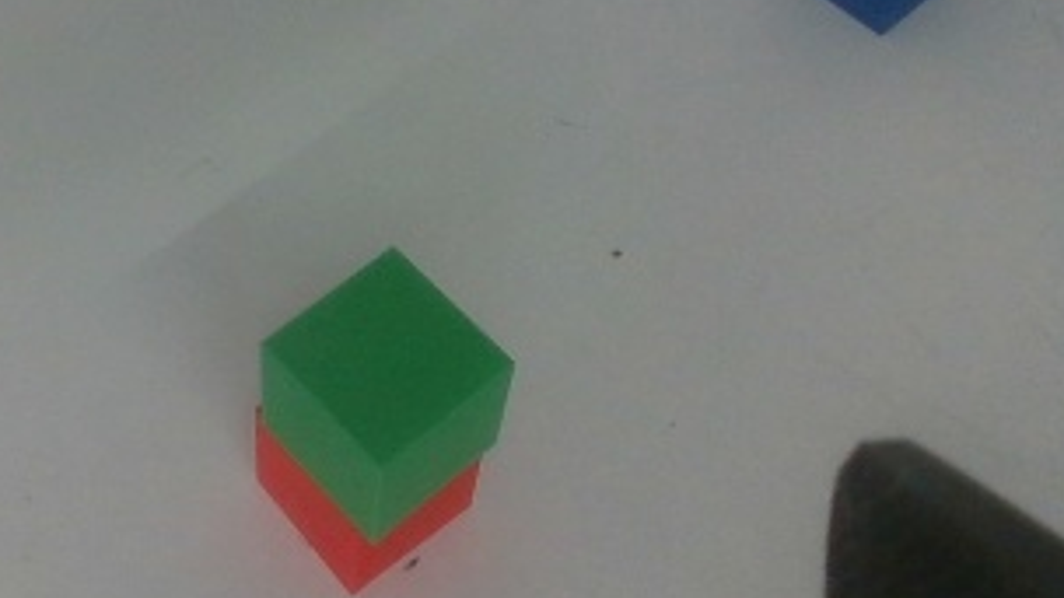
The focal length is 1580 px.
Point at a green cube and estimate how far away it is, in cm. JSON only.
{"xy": [386, 372], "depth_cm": 42.2}
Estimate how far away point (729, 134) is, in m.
0.61
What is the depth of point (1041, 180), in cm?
59.5
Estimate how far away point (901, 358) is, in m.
0.55
